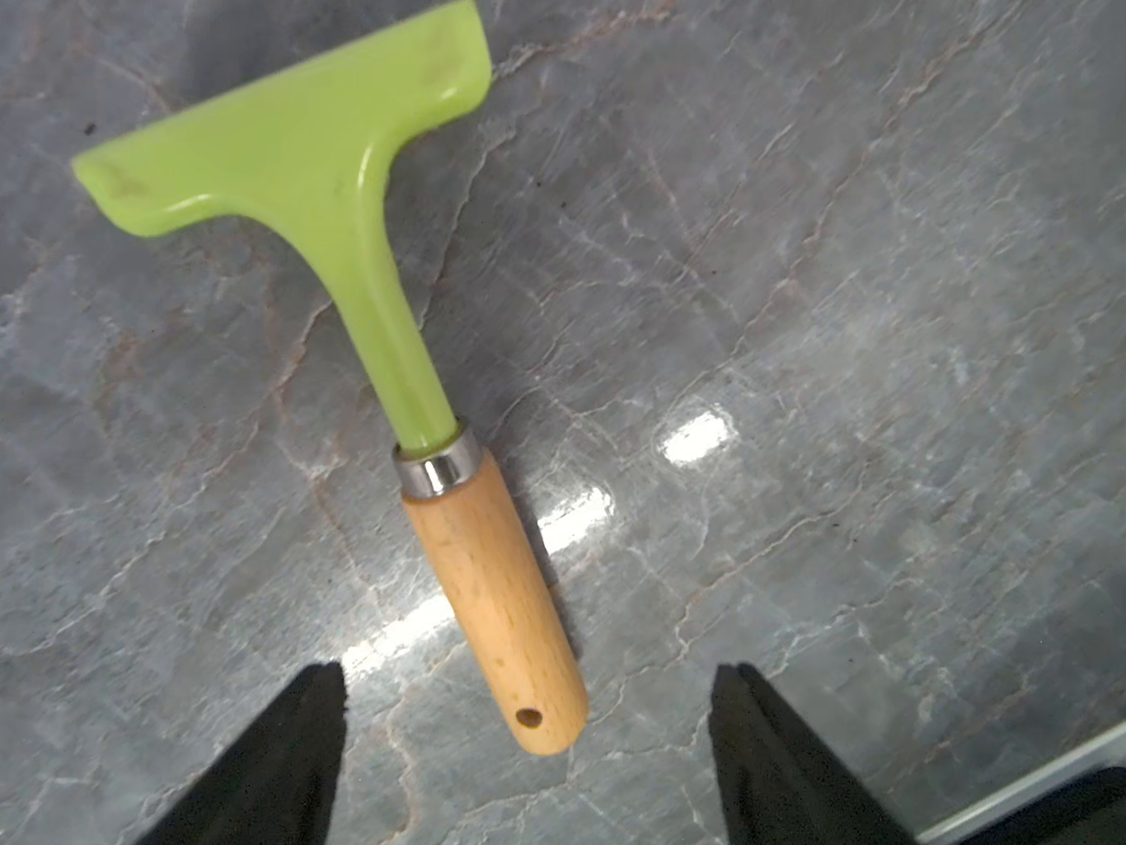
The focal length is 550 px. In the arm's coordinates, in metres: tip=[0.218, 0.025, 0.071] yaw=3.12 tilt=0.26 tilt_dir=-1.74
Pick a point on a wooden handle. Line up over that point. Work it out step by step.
Wooden handle: pixel (490, 591)
Where the gripper would land: (520, 586)
Gap right in the picture ≈ -0.007 m
Gap up in the picture ≈ 0.000 m
Picture right, in the arm's axes = (cos(yaw), sin(yaw)) = (cos(3.12), sin(3.12)) = (-1.000, 0.022)
Picture up, in the arm's axes = (-sin(yaw), cos(yaw)) = (-0.022, -1.000)
Move = gap right × picture right + gap up × picture up = -0.007 × (-1.000, 0.022) + 0.000 × (-0.022, -1.000) = (0.007, 0.000) m
Target = tip + move = (0.218, 0.025) + (0.007, 0.000) = (0.225, 0.025) m
Distance to move = √(0.007² + 0.000²) = 0.007 m
Lined up already (within 0.02 m)? 0.007 < 0.02, so yes
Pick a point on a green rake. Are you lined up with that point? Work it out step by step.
Green rake: pixel (328, 163)
Where the gripper would land: (520, 586)
Gap right in the picture ≈ -0.037 m
Gap up in the picture ≈ 0.084 m
Picture right, in the arm's axes = (cos(yaw), sin(yaw)) = (cos(3.12), sin(3.12)) = (-1.000, 0.022)
Picture up, in the arm's axes = (-sin(yaw), cos(yaw)) = (-0.022, -1.000)
Move = gap right × picture right + gap up × picture up = -0.037 × (-1.000, 0.022) + 0.084 × (-0.022, -1.000) = (0.035, -0.085) m
Target = tip + move = (0.218, 0.025) + (0.035, -0.085) = (0.253, -0.060) m
Distance to move = √(0.035² + (-0.085)²) = 0.092 m
Lined up (within 0.02 m)? 0.092 ≥ 0.02, so no
